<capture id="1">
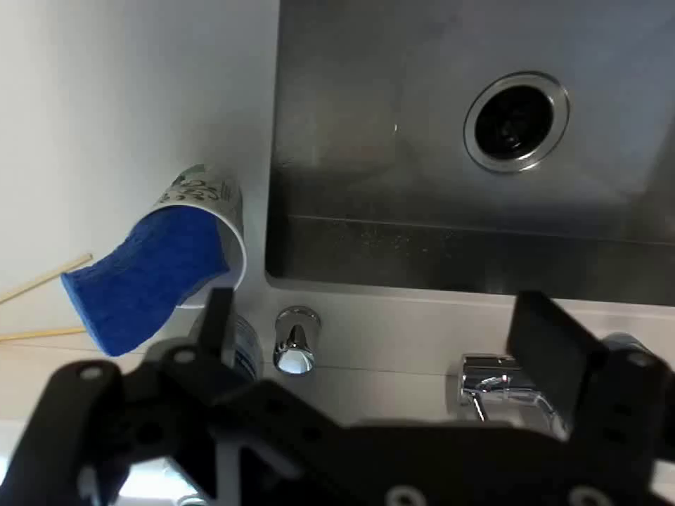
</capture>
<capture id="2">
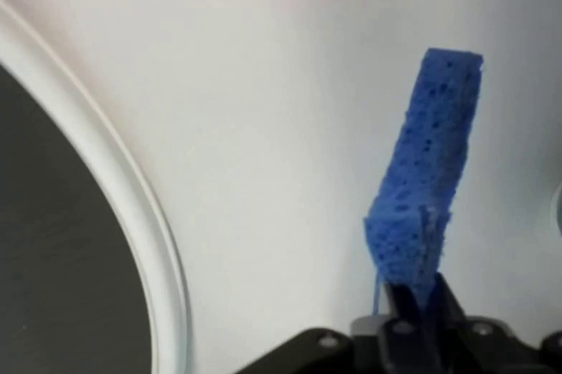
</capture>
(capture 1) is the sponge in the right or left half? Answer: left
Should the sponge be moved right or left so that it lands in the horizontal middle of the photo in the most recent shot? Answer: left
